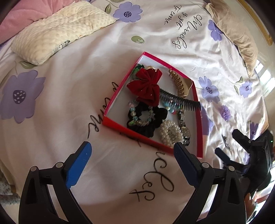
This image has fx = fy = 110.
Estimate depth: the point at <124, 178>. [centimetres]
12.6 cm

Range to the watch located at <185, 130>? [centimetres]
21.6 cm

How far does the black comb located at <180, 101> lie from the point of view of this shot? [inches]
9.6 in

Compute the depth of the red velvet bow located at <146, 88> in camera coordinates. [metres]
0.212 m

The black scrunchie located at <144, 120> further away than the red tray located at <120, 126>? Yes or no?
Yes

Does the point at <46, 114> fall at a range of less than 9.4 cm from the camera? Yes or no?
No

